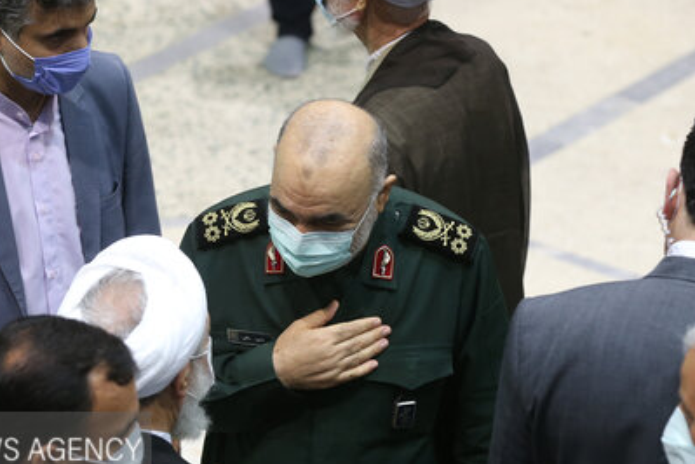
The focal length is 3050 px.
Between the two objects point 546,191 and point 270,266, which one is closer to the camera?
point 270,266

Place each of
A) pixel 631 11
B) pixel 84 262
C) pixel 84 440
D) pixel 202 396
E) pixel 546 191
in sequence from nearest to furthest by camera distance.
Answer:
1. pixel 84 440
2. pixel 202 396
3. pixel 84 262
4. pixel 546 191
5. pixel 631 11

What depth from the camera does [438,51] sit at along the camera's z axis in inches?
286

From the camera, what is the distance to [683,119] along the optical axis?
1277cm

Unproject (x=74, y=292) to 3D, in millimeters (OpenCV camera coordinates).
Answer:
(-497, 109, 5540)

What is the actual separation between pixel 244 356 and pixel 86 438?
157cm

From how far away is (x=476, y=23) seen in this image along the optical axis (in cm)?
1423

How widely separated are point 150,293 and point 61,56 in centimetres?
109

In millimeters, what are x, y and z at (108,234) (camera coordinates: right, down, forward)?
(-555, 6, 7091)

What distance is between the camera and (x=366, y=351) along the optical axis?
6.05m

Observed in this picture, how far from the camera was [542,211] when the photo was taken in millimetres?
11880

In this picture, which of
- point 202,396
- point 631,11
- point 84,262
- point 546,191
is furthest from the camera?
point 631,11

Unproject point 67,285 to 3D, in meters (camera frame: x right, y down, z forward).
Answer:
(-0.64, 0.12, 6.91)

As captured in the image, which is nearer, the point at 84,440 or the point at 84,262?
the point at 84,440

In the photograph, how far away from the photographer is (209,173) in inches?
485

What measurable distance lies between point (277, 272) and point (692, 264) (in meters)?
1.11

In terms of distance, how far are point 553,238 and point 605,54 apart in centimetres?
239

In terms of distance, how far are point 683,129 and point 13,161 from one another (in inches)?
250

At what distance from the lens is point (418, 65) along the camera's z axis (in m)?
7.19

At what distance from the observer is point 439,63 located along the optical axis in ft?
23.7

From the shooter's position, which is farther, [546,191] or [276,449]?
[546,191]

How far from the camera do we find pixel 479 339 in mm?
6339

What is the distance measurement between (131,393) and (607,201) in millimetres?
7330
